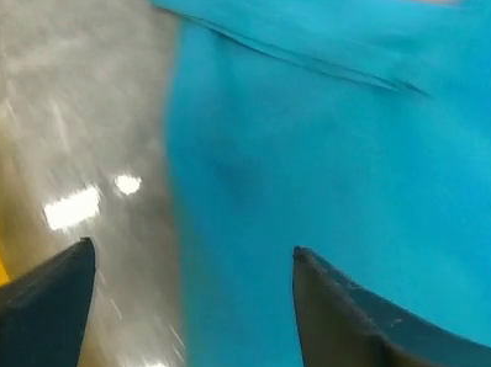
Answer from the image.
Distance from the claw tips to the teal cloth at 420,143 is estimated at 17 cm.
